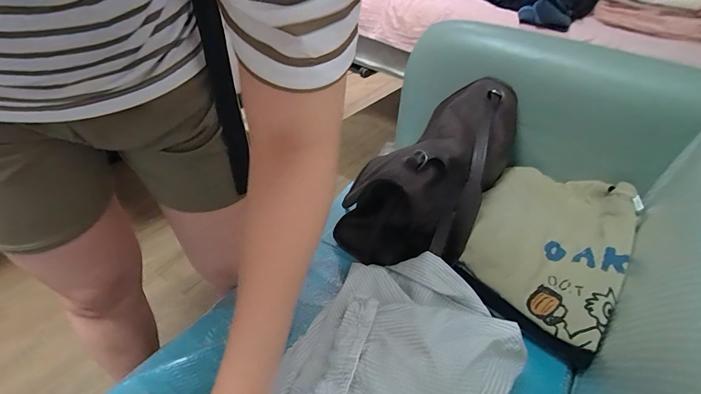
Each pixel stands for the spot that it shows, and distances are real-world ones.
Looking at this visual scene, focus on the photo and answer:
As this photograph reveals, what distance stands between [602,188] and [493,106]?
0.788 feet

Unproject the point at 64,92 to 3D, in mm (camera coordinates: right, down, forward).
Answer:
(-290, -106, 371)

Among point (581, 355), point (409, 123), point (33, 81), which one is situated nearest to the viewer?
point (33, 81)

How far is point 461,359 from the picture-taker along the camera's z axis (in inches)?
13.37

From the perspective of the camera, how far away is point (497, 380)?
13.99 inches

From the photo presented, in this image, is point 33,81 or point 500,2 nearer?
point 33,81

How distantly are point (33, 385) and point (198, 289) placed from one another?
394 millimetres

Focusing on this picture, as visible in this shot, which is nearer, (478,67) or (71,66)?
(71,66)

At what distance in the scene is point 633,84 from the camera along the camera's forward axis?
48.4cm

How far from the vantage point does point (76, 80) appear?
1.207ft

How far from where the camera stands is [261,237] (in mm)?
270

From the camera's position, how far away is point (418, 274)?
1.514 ft

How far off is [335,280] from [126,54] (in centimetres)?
40.9

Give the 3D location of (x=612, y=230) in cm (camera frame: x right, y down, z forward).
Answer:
(40.7, 5.3, 53.8)

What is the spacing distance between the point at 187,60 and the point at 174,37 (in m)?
0.026

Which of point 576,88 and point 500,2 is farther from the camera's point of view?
point 500,2

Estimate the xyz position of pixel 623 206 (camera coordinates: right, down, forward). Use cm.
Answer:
(43.5, 1.5, 55.3)

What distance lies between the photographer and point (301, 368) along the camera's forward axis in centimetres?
39.4

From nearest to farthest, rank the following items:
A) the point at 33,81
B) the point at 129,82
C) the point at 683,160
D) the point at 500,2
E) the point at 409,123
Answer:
the point at 33,81 < the point at 129,82 < the point at 683,160 < the point at 409,123 < the point at 500,2

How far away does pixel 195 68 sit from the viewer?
426 millimetres

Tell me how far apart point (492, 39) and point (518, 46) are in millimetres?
60

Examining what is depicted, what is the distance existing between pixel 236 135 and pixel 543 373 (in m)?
0.539

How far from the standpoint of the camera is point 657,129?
503 millimetres
